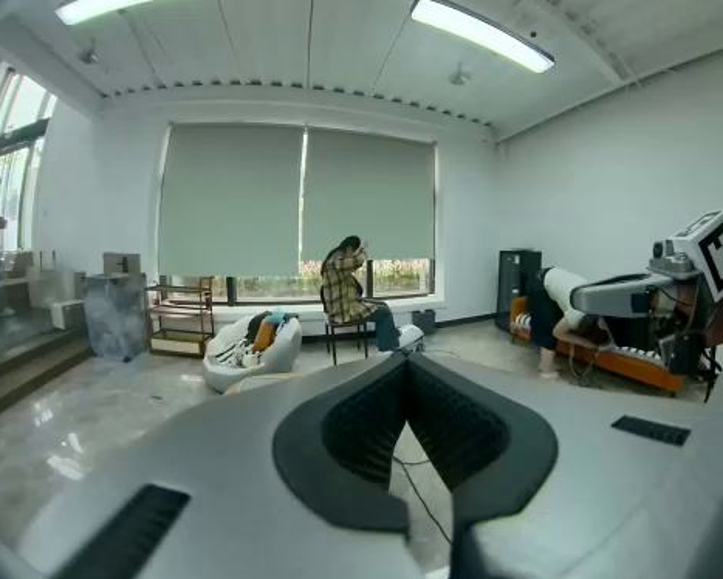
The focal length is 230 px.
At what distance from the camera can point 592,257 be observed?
1.79m

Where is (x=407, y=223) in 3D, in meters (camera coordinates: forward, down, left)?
(2.977, -0.871, -0.609)

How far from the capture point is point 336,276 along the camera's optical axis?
2200 mm

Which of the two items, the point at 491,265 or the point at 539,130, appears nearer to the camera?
the point at 539,130

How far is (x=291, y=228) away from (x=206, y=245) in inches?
41.26

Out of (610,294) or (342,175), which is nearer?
(610,294)

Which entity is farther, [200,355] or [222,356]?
[200,355]

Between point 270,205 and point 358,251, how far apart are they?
1297 millimetres

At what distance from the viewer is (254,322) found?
94.48 inches

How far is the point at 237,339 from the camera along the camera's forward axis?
2.25 m

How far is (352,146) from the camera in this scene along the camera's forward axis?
8.603 feet

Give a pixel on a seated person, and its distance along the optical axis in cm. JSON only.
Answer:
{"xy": [347, 293], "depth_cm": 226.1}

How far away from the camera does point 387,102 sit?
233.1 centimetres

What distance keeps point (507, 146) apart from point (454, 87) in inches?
56.00

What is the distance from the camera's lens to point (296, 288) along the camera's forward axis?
3029 millimetres

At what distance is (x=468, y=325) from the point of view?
3.15 m

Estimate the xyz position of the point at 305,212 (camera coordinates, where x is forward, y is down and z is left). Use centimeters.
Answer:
(271.6, -89.9, 68.8)

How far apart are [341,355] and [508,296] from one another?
2.17 meters
